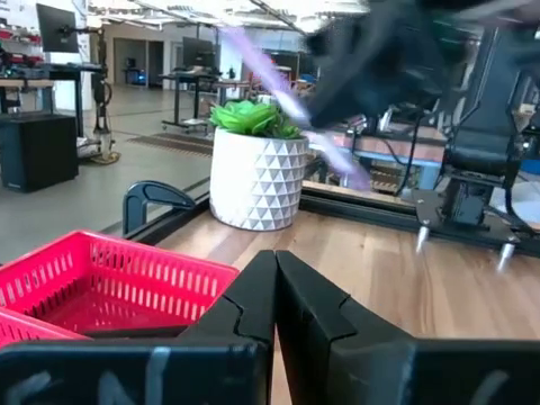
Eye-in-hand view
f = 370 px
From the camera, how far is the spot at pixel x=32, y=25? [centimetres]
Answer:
around 341.3 centimetres
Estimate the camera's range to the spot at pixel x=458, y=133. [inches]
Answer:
around 19.7 inches
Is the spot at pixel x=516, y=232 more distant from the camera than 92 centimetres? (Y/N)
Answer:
N
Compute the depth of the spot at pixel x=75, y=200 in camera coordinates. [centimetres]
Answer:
around 275.5 centimetres
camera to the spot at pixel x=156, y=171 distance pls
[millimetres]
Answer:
around 3726 millimetres
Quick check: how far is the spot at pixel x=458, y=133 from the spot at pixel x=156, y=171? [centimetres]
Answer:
around 353.6 centimetres
